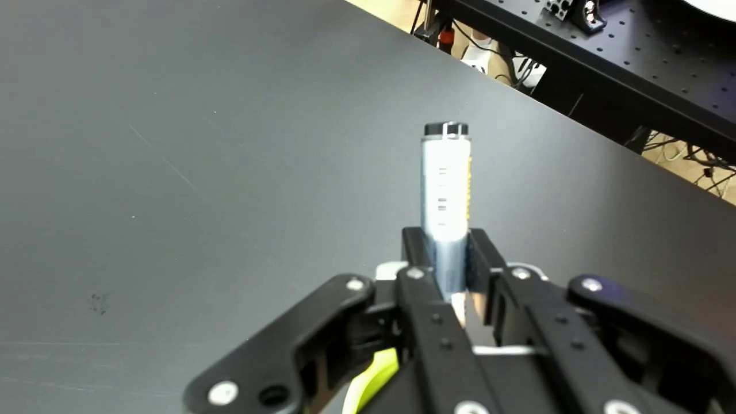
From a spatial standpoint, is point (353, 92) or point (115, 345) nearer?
point (115, 345)

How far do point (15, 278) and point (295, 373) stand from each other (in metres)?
0.355

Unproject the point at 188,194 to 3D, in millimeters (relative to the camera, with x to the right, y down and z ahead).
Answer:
(-161, -13, 374)

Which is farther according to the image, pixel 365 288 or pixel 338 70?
pixel 338 70

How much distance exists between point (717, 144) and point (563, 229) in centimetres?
20.5

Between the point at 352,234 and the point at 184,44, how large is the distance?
304 millimetres

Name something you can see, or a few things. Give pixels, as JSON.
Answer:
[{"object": "cup", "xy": [368, 382]}]

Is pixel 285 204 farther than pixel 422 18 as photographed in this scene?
No

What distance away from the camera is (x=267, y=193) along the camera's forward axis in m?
0.377

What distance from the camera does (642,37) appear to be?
460 millimetres

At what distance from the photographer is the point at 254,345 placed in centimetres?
9.5

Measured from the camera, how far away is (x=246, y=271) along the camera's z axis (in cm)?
33.9

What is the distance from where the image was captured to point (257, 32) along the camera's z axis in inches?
19.17

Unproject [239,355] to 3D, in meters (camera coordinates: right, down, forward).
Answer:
(-0.029, 0.032, 0.092)

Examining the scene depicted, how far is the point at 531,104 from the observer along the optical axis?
0.446 m

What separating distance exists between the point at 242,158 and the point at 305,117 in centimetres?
7.7

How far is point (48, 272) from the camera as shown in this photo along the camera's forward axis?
333 millimetres

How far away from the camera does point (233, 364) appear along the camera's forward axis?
8.9 centimetres
